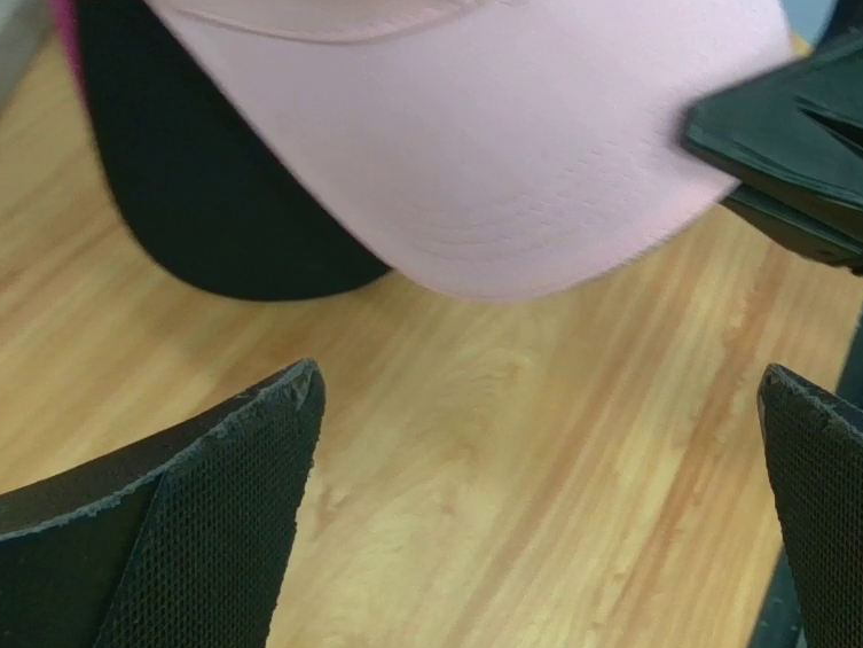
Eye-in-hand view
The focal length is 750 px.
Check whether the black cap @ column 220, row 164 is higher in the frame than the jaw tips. yes
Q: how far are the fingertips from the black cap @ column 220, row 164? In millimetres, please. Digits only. 190
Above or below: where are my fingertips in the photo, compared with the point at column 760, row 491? above
